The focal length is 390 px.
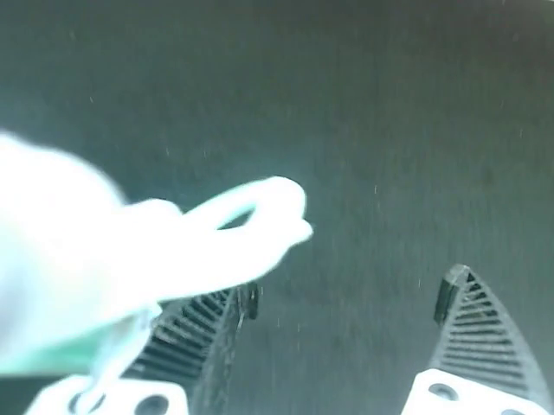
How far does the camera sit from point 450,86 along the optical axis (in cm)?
28.0

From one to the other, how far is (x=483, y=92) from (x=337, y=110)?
11.4cm

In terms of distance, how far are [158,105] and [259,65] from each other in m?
0.072

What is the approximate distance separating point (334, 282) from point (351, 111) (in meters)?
0.116

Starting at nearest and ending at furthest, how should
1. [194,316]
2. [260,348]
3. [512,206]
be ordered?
[194,316], [260,348], [512,206]

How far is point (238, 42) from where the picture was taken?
264mm

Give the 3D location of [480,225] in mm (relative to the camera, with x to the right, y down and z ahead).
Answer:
(116, 10, 234)

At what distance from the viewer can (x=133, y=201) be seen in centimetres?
20.5

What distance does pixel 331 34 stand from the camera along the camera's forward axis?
0.927ft

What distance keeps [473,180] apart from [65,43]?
10.54 inches

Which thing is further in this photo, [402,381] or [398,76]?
[398,76]

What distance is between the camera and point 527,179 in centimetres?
25.4

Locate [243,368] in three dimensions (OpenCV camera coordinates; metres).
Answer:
(-0.020, 0.074, 0.179)

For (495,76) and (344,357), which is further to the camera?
(495,76)

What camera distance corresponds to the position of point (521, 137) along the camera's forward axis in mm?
269

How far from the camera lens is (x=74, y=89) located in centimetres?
22.8

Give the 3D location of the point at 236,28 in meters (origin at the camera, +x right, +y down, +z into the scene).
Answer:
(-0.034, -0.124, 0.270)

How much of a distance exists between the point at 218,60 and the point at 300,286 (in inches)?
6.15

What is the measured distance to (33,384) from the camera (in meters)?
0.163

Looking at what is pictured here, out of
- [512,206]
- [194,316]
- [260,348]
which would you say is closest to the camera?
[194,316]

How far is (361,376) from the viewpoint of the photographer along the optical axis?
18.6 centimetres

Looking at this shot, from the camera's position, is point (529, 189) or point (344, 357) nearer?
point (344, 357)

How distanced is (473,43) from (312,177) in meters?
0.186
